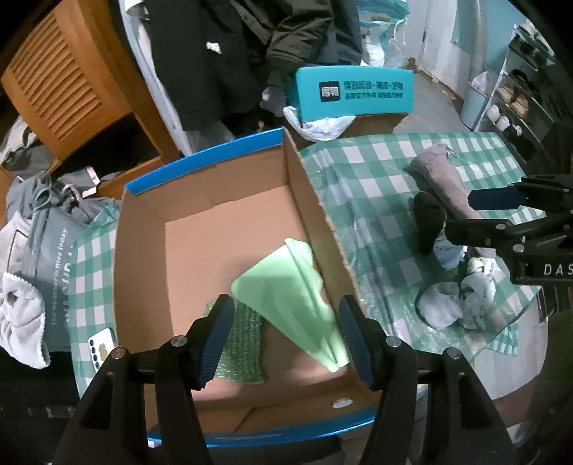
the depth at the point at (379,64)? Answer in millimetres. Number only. 401
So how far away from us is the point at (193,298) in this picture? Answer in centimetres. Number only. 27.7
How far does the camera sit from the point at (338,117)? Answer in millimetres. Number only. 465
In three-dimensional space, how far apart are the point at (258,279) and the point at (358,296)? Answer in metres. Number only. 0.151
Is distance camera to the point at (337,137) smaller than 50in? Yes.
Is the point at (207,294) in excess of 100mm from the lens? Yes.
